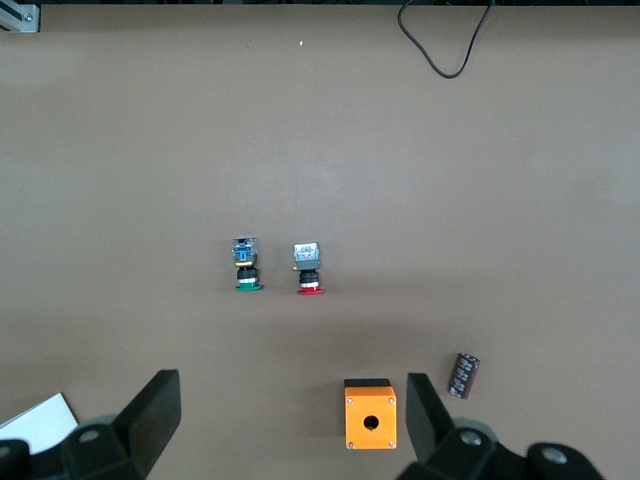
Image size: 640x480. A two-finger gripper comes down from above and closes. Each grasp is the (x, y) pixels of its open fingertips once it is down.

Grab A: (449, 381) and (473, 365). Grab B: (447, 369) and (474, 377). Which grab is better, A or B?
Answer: B

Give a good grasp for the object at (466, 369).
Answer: [[438, 374], [481, 377]]

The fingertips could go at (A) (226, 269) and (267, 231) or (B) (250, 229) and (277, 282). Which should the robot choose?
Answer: A

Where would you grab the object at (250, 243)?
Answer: [[232, 263], [263, 262]]

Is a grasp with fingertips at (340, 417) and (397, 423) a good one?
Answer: Yes

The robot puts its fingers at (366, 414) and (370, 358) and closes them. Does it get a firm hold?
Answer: No

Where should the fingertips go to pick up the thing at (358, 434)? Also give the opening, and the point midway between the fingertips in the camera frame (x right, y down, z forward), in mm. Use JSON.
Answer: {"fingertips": [[339, 413], [399, 412]], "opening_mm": 90, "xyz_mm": [70, 256, 577]}

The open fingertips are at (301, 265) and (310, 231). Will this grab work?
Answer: No

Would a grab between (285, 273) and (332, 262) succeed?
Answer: Yes

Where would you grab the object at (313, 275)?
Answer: [[291, 269], [325, 266]]

